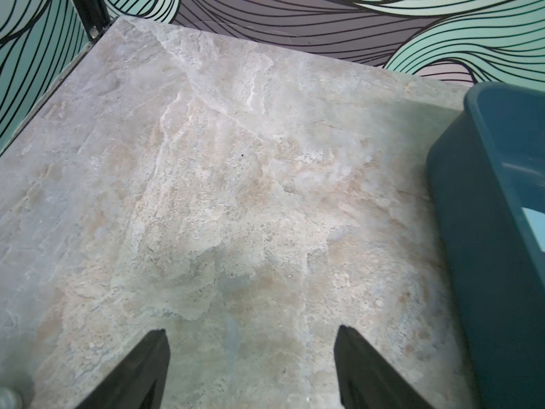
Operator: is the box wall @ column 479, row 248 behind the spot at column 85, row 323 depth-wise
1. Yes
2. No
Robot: 1
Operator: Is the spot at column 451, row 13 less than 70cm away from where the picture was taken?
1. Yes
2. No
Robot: 1
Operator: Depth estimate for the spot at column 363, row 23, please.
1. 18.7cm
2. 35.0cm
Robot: 2
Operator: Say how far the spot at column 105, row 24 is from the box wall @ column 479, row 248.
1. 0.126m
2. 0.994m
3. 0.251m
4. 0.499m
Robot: 4
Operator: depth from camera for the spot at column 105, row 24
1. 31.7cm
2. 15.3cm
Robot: 1
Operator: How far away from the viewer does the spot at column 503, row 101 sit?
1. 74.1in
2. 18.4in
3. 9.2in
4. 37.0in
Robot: 3
